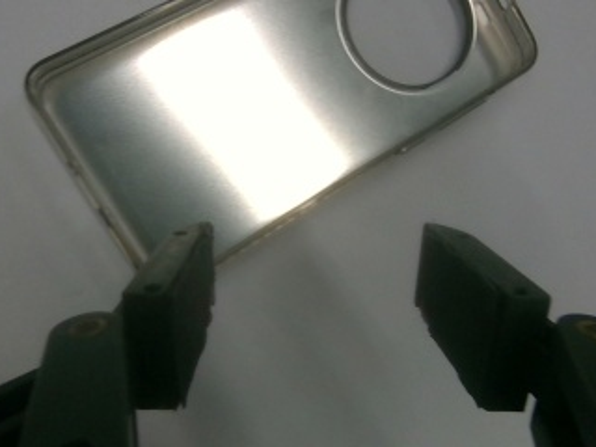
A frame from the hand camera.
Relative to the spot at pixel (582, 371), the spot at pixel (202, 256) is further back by 30 millimetres.
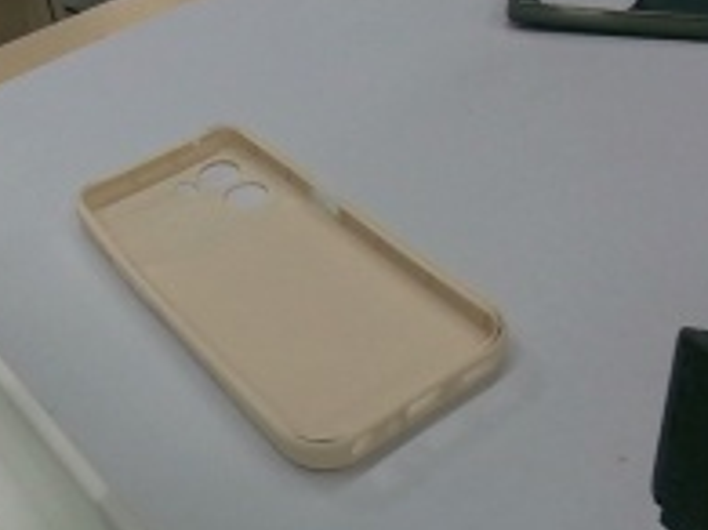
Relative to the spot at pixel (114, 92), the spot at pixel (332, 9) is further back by 63 millimetres.
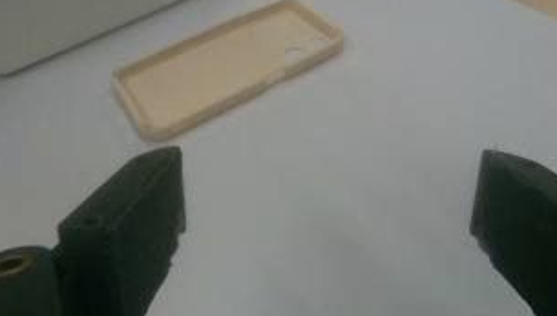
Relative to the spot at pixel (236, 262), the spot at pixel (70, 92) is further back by 91 millimetres.
